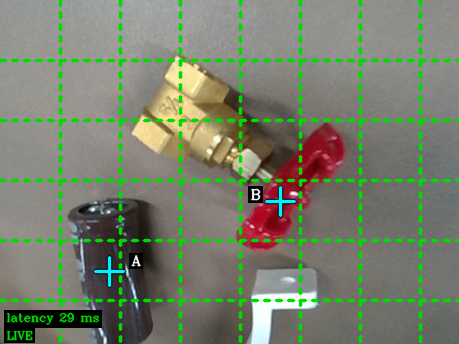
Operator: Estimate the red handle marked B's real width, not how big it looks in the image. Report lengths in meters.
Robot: ~0.015 m.
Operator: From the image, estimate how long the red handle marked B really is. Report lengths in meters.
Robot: ~0.050 m.
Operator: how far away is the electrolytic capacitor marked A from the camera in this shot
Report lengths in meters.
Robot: ~0.185 m.
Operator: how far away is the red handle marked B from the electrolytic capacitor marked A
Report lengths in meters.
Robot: ~0.080 m.
